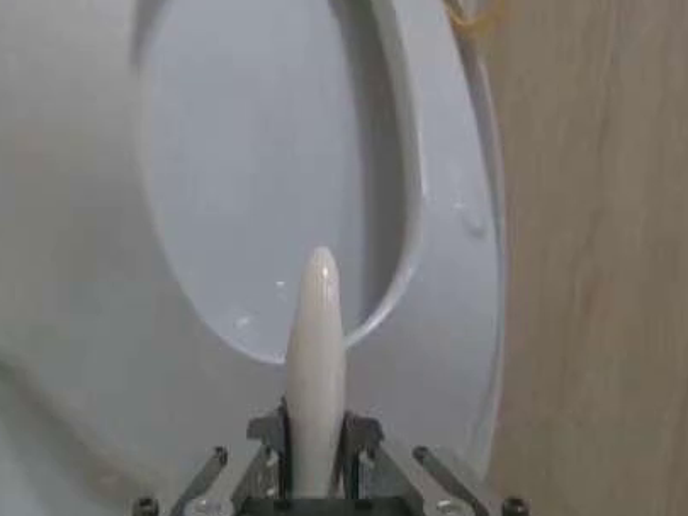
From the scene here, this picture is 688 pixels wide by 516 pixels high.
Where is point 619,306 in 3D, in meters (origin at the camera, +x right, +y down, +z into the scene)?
(0.309, 0.042, 0.659)

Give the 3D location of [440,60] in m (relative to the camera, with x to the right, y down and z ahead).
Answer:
(0.074, -0.117, 0.447)

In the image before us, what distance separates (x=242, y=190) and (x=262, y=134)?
0.126 ft

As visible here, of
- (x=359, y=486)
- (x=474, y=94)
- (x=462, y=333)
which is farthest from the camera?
(x=474, y=94)

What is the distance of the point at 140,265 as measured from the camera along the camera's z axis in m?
0.264

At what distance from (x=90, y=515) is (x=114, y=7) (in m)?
0.197

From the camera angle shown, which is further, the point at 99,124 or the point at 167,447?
the point at 167,447

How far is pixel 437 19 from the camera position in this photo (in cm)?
46.1

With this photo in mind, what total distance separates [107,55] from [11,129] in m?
0.051

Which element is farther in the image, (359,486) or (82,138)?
(82,138)

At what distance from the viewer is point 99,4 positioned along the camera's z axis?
255 millimetres

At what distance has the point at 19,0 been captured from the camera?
0.232 meters

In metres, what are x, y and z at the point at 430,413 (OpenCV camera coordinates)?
(0.057, 0.079, 0.381)

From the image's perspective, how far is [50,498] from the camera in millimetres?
265

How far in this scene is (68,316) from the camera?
9.87 inches

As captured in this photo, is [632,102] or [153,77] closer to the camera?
[153,77]

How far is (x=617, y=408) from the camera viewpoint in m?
0.631

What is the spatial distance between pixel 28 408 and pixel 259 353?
0.120 meters

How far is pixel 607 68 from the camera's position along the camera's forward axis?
75.9cm

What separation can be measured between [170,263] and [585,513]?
0.538 metres

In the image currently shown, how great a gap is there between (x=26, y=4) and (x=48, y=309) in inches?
4.11

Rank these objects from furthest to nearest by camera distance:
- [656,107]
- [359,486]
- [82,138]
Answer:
[656,107] > [82,138] > [359,486]

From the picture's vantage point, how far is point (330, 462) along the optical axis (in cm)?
19.1
